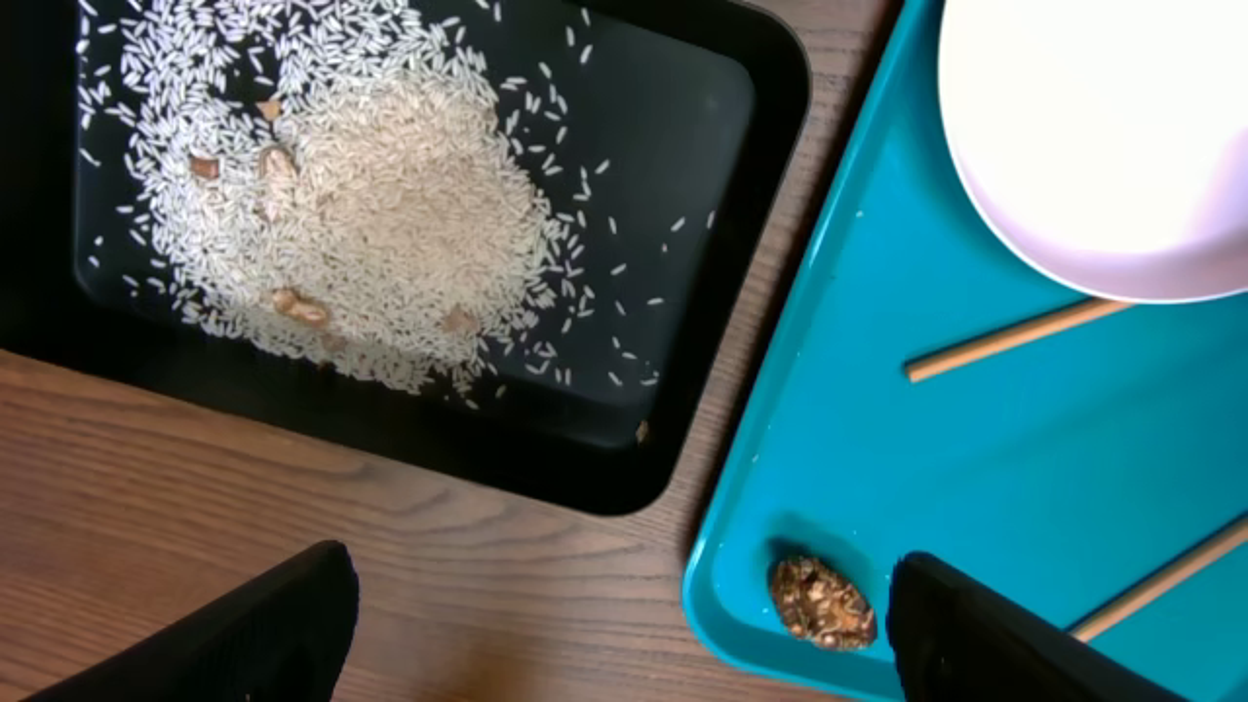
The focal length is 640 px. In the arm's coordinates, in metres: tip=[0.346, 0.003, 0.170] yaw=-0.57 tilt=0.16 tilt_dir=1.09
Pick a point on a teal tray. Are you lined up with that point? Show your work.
Teal tray: at (1046, 467)
Going straight down, the gripper lands at: (629, 310)
Error right in the picture ~ 0.186 m
Error up in the picture ~ -0.068 m
Picture right, in the arm's axes = (cos(yaw), sin(yaw)) = (cos(-0.57), sin(-0.57)) = (0.842, -0.540)
Picture up, in the arm's axes = (-sin(yaw), cos(yaw)) = (0.540, 0.842)
Move = error right * picture right + error up * picture up = 0.186 * (0.842, -0.540) + (-0.068) * (0.540, 0.842) = (0.120, -0.158) m
Target = tip + move = (0.346, 0.003) + (0.120, -0.158) = (0.466, -0.155) m
Length of the move = sqrt(0.120**2 + (-0.158)**2) = 0.198 m
Lined up (within 0.02 m)? 0.198 >= 0.02, so no
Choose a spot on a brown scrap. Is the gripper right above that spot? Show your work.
Brown scrap: at (825, 613)
Going straight down, the gripper lands at: (629, 310)
Error right in the picture ~ 0.088 m
Error up in the picture ~ -0.129 m
Picture right, in the arm's axes = (cos(yaw), sin(yaw)) = (cos(-0.57), sin(-0.57)) = (0.842, -0.540)
Picture up, in the arm's axes = (-sin(yaw), cos(yaw)) = (0.540, 0.842)
Move = error right * picture right + error up * picture up = 0.088 * (0.842, -0.540) + (-0.129) * (0.540, 0.842) = (0.004, -0.156) m
Target = tip + move = (0.346, 0.003) + (0.004, -0.156) = (0.350, -0.153) m
Length of the move = sqrt(0.004**2 + (-0.156)**2) = 0.156 m
Lined up (within 0.02 m)? 0.156 >= 0.02, so no
